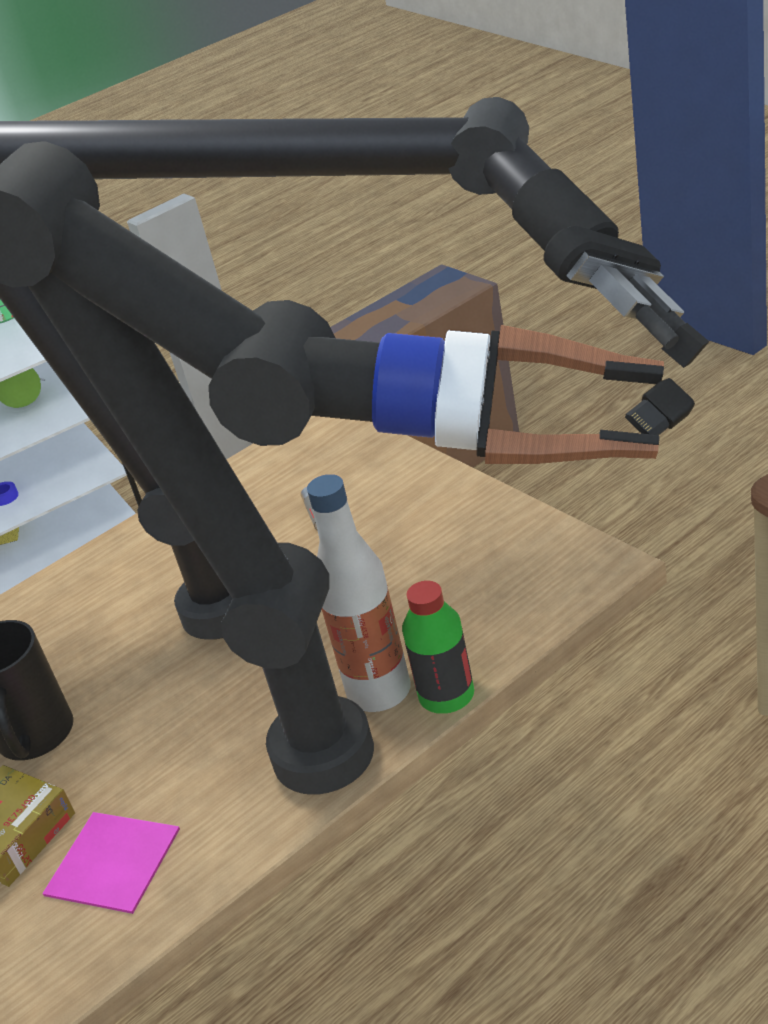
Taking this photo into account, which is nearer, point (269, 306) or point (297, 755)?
point (269, 306)

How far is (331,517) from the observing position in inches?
40.96

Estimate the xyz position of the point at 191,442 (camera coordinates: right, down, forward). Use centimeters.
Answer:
(-13.7, -4.9, 91.3)

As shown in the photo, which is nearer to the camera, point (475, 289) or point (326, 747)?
point (326, 747)

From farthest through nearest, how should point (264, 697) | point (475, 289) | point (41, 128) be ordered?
point (475, 289), point (264, 697), point (41, 128)

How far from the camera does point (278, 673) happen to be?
40.35 inches

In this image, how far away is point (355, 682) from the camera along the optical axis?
1133 mm

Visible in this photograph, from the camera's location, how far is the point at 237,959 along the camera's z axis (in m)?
1.955

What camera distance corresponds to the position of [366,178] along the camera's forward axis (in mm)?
4339

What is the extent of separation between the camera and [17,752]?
1.131 m

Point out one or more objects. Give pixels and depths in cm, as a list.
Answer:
- mug (29, 696): 115.0 cm

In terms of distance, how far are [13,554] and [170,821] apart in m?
1.461

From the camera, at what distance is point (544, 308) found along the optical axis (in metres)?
3.394

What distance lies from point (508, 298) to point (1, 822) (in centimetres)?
262.0

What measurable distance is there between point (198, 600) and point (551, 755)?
1.063m

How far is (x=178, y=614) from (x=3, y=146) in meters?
0.476

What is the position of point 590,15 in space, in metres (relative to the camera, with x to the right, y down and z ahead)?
(0.765, -1.839, 4.760)

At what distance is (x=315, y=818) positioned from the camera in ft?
3.494
